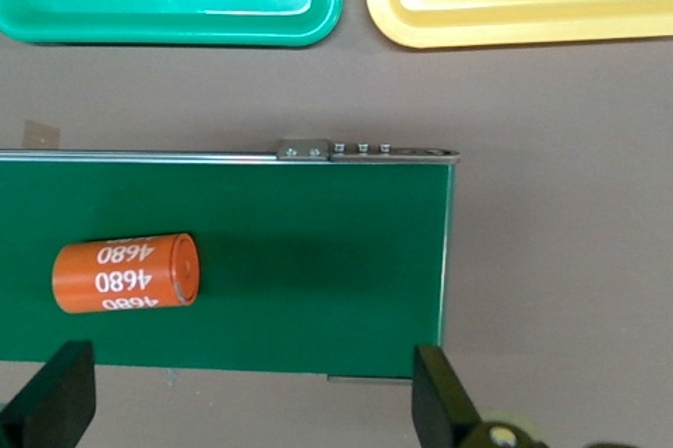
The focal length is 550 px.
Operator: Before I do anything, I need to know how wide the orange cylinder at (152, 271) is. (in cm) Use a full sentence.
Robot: The real-world width of the orange cylinder at (152, 271) is close to 4.3 centimeters.
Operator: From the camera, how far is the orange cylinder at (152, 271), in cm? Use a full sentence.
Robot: Measured from the camera, the orange cylinder at (152, 271) is 32.8 centimeters away.
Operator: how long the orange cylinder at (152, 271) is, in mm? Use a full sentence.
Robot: Tip to tip, the orange cylinder at (152, 271) measures about 91 millimeters.
